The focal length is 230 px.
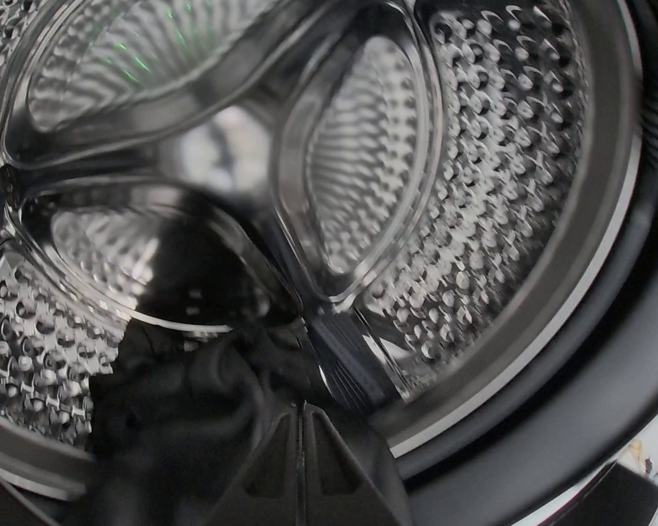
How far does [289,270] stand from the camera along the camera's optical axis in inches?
10.87

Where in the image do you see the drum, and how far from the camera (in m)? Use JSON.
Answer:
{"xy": [490, 170], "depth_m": 0.214}

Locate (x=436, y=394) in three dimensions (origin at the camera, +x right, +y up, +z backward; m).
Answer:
(0.076, -0.087, -0.136)

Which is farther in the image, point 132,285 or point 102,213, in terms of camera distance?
point 132,285

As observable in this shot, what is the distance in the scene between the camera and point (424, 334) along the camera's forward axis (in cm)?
25.1

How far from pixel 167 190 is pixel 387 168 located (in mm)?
250

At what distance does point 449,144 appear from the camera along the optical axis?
0.251 m

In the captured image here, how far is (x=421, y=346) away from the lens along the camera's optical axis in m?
0.246

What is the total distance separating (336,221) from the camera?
283mm

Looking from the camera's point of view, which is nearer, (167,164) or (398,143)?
(167,164)

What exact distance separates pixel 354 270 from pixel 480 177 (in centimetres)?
20.3

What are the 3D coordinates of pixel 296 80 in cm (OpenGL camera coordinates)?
(-2.1, 14.9, -15.9)

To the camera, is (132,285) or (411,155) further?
(411,155)

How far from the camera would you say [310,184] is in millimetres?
231

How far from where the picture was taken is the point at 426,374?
0.729 ft

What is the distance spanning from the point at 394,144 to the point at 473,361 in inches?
10.06

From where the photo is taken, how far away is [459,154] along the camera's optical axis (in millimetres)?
244

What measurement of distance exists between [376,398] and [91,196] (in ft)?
1.082

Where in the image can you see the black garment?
[172, 416]
